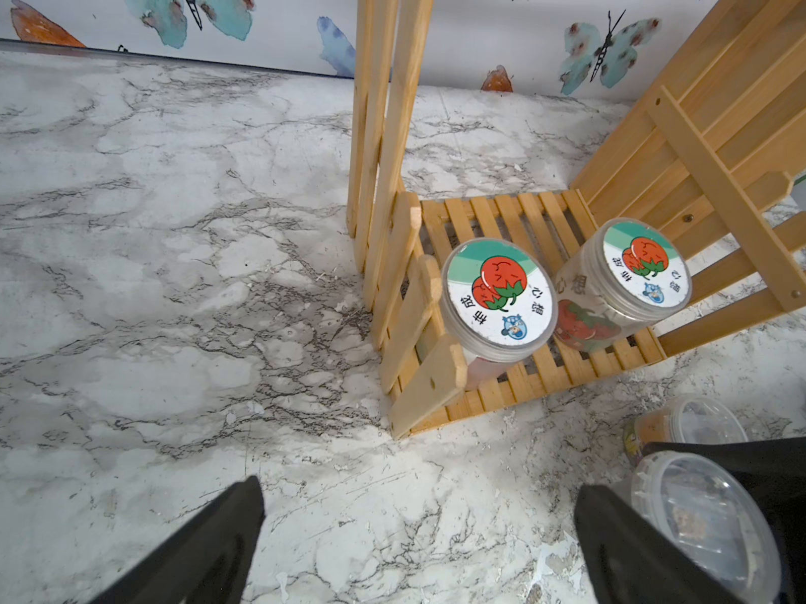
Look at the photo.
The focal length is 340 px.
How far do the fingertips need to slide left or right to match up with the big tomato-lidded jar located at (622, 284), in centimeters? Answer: 15.1 cm to the right.
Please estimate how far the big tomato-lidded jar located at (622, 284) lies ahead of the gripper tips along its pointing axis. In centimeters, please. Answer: 16.8 cm.
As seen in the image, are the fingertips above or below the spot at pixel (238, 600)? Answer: Above.
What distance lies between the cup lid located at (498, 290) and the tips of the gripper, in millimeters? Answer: 152 mm.
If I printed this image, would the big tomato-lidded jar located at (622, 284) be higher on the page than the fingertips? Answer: Yes.
